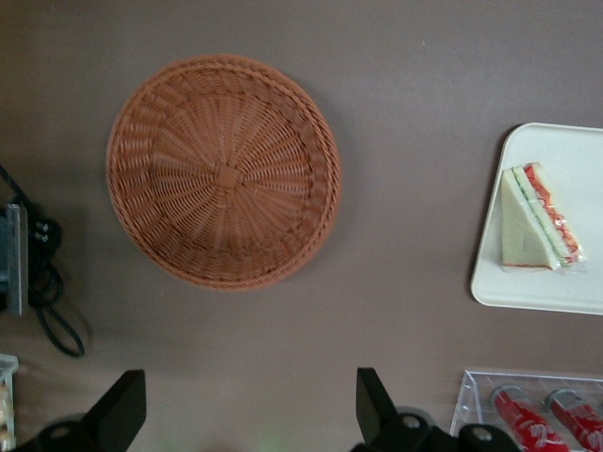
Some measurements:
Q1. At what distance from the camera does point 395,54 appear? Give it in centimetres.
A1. Depth: 46.2 centimetres.

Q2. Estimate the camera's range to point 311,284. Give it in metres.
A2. Depth: 0.553 metres.

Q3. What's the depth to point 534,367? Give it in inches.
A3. It's 23.1 inches away.

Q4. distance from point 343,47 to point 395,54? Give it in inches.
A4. About 2.6 inches apart.

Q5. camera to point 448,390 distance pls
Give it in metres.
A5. The depth is 0.602 metres.

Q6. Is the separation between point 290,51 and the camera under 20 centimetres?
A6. no

